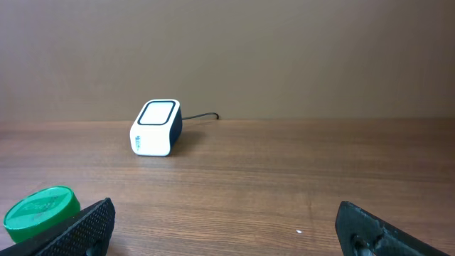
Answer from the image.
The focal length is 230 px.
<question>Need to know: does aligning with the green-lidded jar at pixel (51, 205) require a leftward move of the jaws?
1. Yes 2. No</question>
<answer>1. Yes</answer>
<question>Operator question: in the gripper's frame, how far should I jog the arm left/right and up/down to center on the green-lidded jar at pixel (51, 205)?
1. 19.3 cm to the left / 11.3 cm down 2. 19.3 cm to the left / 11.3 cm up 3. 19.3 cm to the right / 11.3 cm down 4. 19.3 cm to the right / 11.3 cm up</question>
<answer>1. 19.3 cm to the left / 11.3 cm down</answer>
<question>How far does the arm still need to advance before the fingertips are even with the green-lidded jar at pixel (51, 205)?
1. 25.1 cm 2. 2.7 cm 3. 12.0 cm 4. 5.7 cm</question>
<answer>3. 12.0 cm</answer>
